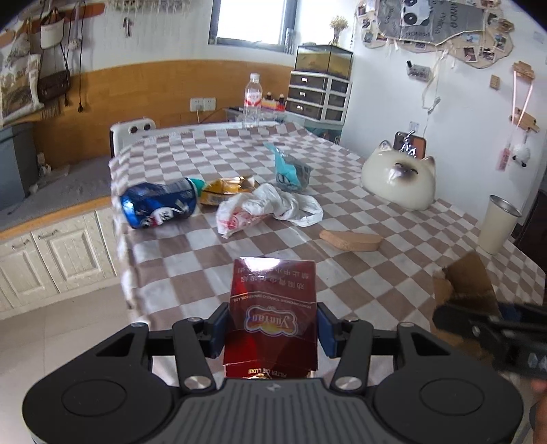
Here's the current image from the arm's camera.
How far into the scene is the surface at x=466, y=327, counting from the camera (cm)?
=> 11.5cm
Assess if the surface at x=353, y=148 is at a larger distance from the camera than the surface at x=119, y=295.
=> yes
Please report the distance between the lens and the surface at x=302, y=163. Answer in cm.
=> 44.1cm
I'd like the distance from the camera to the surface at x=75, y=225. Answer in cm.
=> 85.0cm
